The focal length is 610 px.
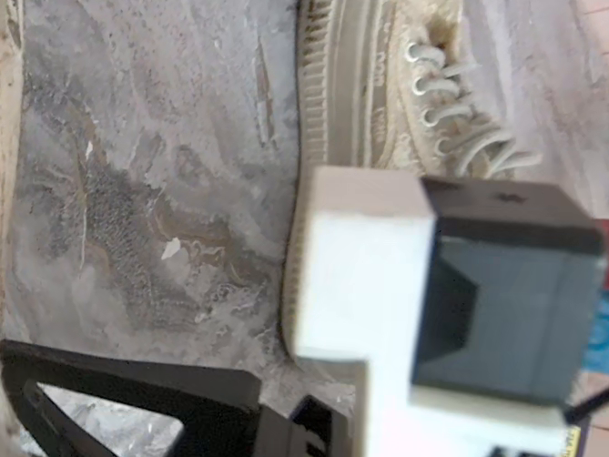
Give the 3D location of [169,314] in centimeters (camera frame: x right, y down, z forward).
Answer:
(-6.3, 3.8, 27.9)

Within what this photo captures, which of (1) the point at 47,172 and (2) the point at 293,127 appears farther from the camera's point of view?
(2) the point at 293,127

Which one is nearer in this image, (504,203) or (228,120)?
(504,203)

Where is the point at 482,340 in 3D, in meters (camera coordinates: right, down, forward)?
(0.026, 0.017, 0.111)

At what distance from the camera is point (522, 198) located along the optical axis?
124 mm

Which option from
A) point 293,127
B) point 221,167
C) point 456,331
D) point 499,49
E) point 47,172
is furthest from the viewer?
point 499,49

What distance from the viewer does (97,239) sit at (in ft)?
0.797

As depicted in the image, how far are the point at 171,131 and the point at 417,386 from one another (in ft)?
0.630

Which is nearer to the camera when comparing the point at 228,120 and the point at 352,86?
the point at 228,120

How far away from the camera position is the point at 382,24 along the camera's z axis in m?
0.320

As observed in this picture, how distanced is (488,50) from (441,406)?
45.0 cm

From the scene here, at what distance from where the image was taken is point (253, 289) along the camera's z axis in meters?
0.325

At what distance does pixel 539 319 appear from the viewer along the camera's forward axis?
11.1 centimetres

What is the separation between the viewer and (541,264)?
10.9 centimetres

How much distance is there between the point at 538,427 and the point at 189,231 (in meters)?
0.196

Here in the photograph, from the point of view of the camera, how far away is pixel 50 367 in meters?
0.179

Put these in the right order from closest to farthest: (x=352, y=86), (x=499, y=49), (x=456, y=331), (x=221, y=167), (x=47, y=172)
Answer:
(x=456, y=331) → (x=47, y=172) → (x=221, y=167) → (x=352, y=86) → (x=499, y=49)

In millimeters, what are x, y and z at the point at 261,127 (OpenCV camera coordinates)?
(-24, -48, 323)

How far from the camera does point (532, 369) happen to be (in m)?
0.113

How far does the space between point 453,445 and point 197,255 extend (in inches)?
7.66

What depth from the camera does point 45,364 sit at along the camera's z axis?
179mm

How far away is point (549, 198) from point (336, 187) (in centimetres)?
3.7

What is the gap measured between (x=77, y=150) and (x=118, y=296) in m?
0.062
